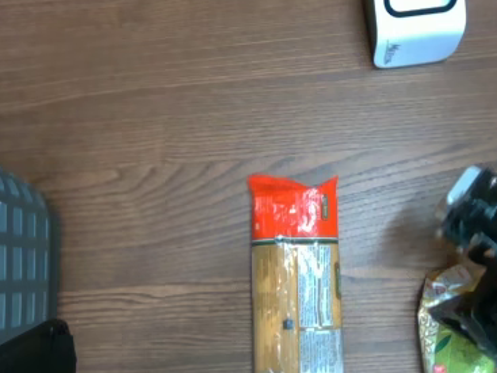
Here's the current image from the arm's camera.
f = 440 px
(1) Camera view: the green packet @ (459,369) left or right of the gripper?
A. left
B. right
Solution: B. right
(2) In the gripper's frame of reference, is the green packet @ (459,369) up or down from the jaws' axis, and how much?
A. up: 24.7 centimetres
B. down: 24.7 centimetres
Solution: B. down: 24.7 centimetres
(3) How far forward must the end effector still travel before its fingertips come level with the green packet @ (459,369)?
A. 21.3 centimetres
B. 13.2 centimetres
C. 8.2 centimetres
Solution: A. 21.3 centimetres
